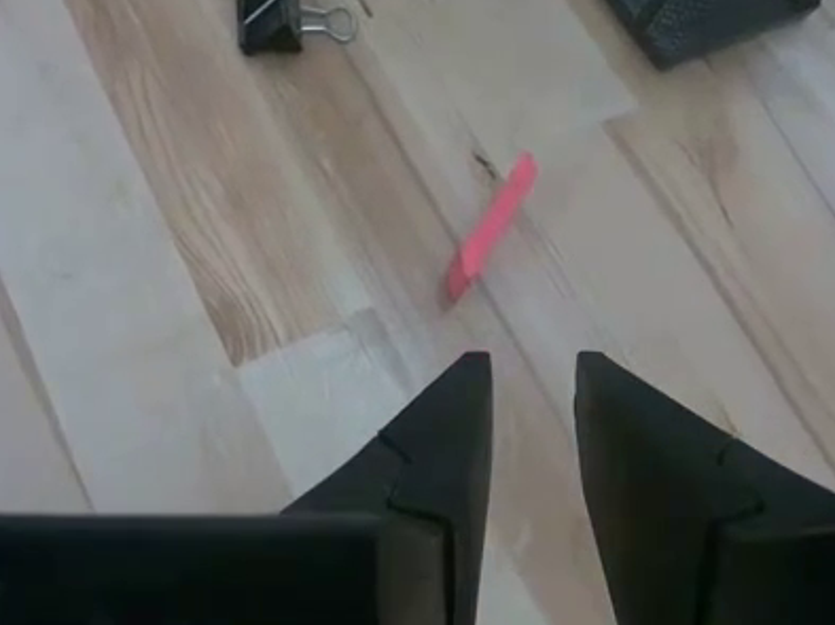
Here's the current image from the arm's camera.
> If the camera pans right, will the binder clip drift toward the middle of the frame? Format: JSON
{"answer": "no"}
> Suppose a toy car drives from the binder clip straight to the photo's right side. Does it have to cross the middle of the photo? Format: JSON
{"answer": "yes"}
